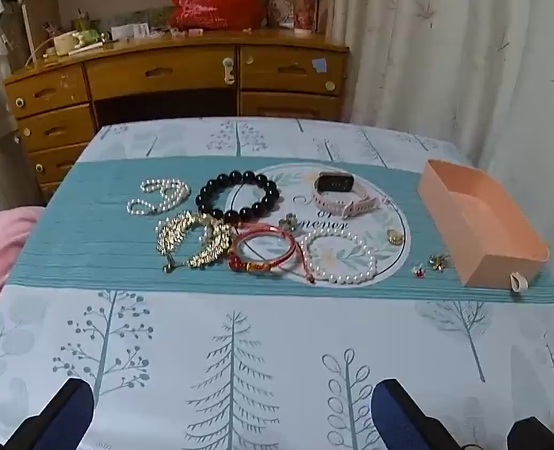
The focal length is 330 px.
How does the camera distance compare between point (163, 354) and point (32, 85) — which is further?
point (32, 85)

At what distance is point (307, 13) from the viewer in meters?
1.03

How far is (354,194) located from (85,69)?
978 millimetres

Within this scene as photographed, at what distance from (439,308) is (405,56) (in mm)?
635

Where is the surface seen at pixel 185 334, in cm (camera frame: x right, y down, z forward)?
(-6.9, 8.2, 23.3)

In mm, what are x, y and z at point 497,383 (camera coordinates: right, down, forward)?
(203, 124, 219)

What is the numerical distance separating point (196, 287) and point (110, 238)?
116 mm

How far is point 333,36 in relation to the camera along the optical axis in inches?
42.24

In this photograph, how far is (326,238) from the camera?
0.33 m

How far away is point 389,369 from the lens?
22.6 cm

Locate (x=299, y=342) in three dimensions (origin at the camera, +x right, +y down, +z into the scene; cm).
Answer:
(1.8, 8.8, 23.7)

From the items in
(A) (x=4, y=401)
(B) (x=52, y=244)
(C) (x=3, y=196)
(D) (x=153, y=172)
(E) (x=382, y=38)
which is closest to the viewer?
(A) (x=4, y=401)

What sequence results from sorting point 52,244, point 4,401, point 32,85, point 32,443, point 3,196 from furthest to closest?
1. point 3,196
2. point 32,85
3. point 52,244
4. point 4,401
5. point 32,443

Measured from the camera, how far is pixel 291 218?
0.32 m

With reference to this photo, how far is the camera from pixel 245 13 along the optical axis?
1006 mm

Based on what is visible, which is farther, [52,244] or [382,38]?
[382,38]

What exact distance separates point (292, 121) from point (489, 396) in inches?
19.13

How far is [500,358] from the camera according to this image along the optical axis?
0.24m

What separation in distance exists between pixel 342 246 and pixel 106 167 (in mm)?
326

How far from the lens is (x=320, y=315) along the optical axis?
25.8 cm

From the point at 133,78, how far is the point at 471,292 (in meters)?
1.06

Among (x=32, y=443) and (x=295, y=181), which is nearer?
(x=32, y=443)

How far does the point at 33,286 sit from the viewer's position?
0.821 feet
